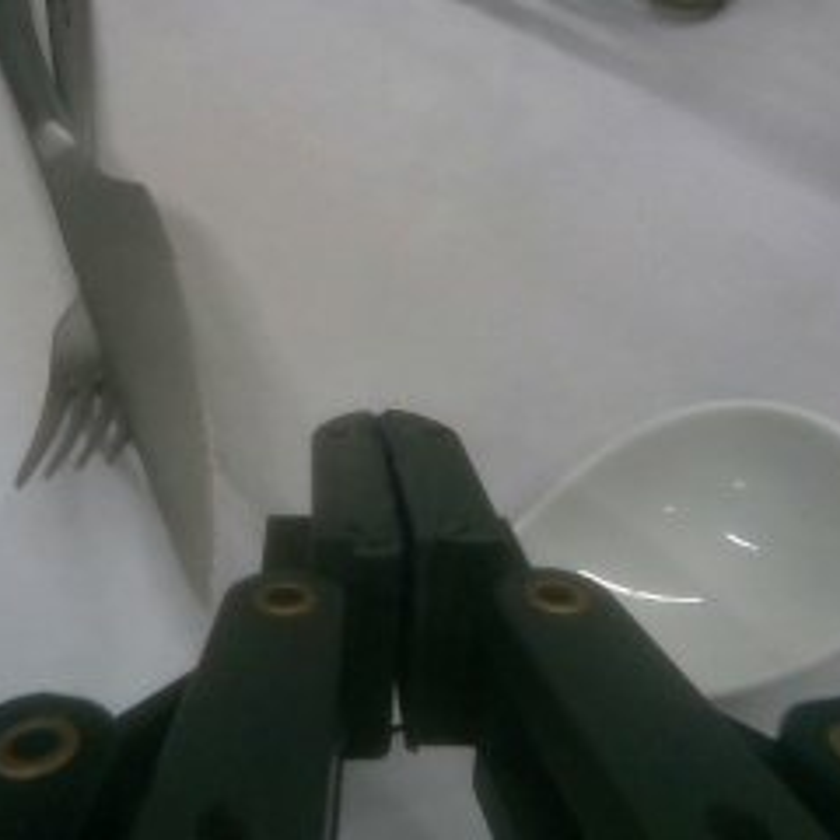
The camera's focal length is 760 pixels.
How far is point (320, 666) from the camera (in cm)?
6.0
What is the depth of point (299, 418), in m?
0.153
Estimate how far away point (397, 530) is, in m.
0.078
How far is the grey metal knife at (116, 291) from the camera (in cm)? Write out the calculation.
True size ≈ 1.8 cm
Edges: (86, 302), (172, 271)
Size in pixels = √((172 − 86)² + (302 − 271)²) = 91 px
Depth = focal length × true size ÷ size in pixels = 760 × 1.8 ÷ 91 = 15.0 cm
